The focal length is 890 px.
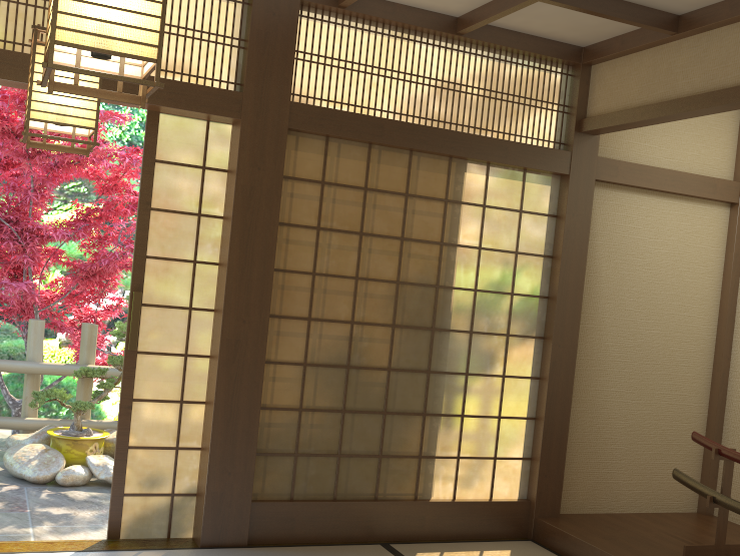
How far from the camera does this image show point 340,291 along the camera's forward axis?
4931 mm

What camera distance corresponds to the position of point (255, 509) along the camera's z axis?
4.72 metres

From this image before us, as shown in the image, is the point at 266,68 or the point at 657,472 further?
the point at 657,472

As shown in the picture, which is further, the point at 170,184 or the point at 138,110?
the point at 138,110

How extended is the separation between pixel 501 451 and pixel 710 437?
1.59 m

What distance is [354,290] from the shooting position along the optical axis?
4956 mm

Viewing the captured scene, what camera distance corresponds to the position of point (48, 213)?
10251 mm

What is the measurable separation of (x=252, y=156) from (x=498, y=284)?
5.53ft

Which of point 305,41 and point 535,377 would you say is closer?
point 305,41

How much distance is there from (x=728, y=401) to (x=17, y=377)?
7.73 metres

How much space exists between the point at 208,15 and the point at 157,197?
971 mm

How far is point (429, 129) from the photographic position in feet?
16.4

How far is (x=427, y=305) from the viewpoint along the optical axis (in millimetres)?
5143

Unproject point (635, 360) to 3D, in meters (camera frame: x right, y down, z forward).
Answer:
(1.71, 0.53, 5.73)

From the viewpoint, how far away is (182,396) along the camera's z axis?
185 inches

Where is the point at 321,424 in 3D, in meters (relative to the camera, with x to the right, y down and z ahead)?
(-0.27, 0.81, 4.91)

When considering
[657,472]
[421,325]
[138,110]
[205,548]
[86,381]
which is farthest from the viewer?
[138,110]

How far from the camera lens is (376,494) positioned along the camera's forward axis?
5.05 metres

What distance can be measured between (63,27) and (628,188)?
4491 millimetres

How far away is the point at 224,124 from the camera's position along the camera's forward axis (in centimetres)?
475

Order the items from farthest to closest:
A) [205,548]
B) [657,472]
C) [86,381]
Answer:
1. [86,381]
2. [657,472]
3. [205,548]

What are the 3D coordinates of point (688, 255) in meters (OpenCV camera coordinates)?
(2.09, -0.14, 5.87)

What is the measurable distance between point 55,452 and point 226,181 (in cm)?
259
